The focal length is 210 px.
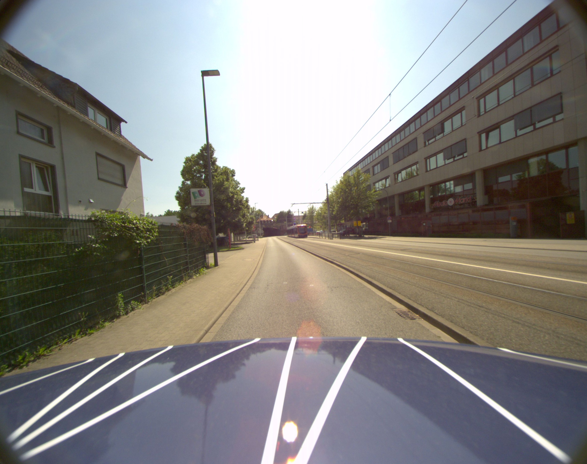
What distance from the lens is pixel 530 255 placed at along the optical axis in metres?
9.26

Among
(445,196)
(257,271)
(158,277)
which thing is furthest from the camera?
(445,196)

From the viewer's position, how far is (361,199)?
35.9m

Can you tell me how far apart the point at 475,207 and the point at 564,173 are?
754cm

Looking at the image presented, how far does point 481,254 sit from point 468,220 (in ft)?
55.3

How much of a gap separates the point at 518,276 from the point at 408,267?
272 centimetres

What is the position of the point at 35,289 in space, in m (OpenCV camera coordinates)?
(-3.38, 0.72, 2.69)

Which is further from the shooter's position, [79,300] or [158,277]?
[158,277]

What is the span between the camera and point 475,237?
68.5ft

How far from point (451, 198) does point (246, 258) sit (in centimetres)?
2743

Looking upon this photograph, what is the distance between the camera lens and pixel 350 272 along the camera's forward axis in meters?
7.57

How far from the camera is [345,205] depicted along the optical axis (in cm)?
3899

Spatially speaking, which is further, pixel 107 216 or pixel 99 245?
pixel 107 216

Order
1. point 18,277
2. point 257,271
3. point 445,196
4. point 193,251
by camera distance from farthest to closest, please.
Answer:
point 445,196 > point 257,271 > point 193,251 > point 18,277

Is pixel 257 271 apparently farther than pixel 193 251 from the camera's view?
Yes

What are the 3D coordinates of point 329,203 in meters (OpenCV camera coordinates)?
(7.72, -6.72, 45.51)

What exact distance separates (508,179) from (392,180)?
636 inches

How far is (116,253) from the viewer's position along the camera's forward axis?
13.1ft

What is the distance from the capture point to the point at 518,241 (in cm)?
1556

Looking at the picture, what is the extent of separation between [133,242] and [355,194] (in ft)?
114

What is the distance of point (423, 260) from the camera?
8.89 m

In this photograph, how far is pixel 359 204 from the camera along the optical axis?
37.2m

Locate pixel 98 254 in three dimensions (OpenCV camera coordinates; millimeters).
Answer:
(-3418, 351, 3597)
